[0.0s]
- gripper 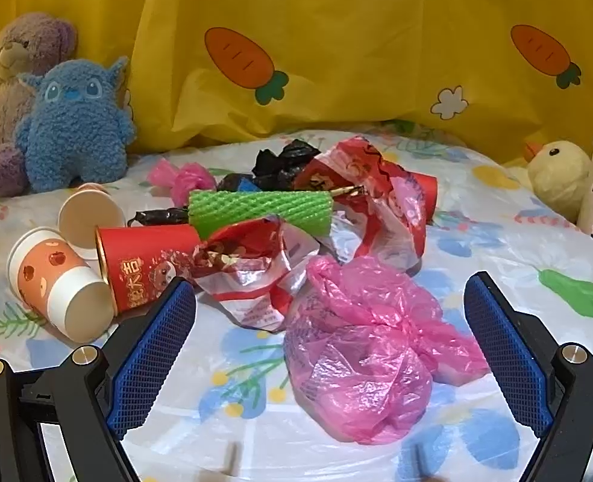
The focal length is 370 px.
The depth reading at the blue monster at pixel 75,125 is 437 mm.
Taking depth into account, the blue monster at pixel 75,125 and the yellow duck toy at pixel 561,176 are 736 mm apart.
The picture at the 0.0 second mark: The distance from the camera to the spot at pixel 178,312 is 105 mm.
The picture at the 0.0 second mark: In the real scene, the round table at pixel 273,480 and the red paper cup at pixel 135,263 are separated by 174 mm, point to point.
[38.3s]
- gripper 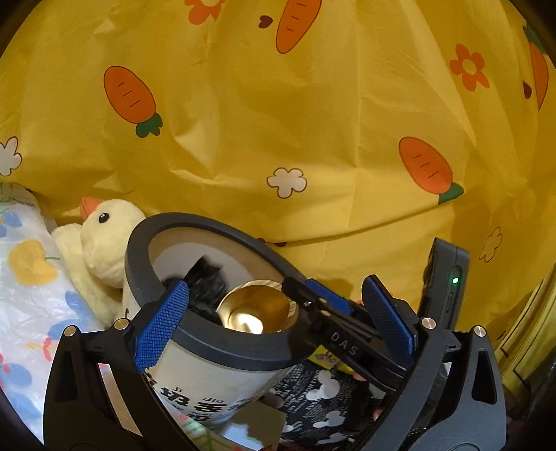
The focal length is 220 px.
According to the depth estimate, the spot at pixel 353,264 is 394 mm from the camera.
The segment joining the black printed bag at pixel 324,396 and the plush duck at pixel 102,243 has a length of 470 mm.
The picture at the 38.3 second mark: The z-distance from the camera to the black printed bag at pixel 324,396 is 320 mm.
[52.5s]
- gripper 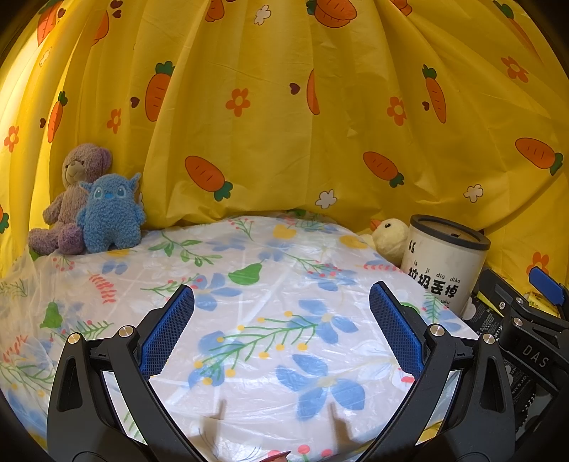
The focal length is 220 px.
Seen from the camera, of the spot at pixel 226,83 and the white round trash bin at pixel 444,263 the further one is the spot at pixel 226,83.
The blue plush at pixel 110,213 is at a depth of 403 mm.
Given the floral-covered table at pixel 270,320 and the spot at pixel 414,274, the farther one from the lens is the spot at pixel 414,274.
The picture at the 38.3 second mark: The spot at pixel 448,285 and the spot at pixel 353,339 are 67 mm apart.
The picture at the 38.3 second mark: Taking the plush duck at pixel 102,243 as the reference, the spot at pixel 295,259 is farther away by 216 mm.
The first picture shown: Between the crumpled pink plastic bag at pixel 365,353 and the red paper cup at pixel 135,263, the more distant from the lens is the red paper cup.
